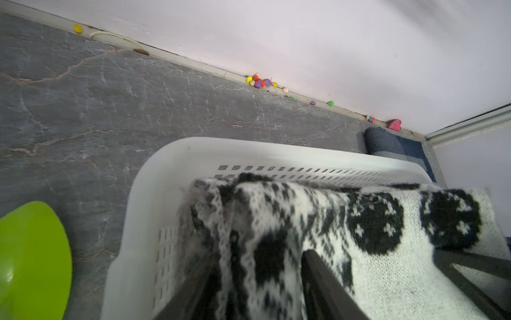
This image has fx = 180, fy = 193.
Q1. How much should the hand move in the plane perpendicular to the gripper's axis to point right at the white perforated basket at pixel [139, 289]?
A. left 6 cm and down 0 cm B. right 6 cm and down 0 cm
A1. A.

